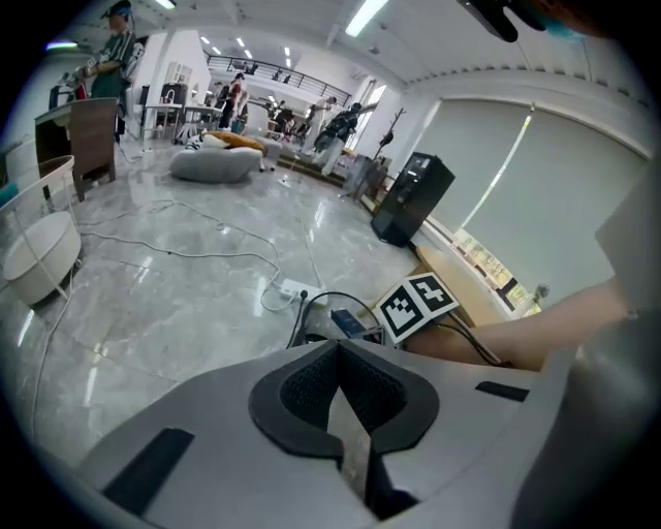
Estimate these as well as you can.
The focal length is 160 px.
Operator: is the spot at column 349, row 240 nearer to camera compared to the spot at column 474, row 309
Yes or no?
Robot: no
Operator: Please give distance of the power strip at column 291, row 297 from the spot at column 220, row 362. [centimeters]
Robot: 35.7 cm
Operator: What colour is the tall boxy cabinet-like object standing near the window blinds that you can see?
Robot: The tall boxy object is black.
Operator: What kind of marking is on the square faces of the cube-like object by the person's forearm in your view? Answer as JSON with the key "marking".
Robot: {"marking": "black and white blocky fiducial marker pattern"}
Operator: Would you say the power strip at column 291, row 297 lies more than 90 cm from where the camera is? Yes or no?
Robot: no
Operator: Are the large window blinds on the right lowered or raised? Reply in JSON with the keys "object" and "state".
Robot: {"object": "window blinds", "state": "lowered"}
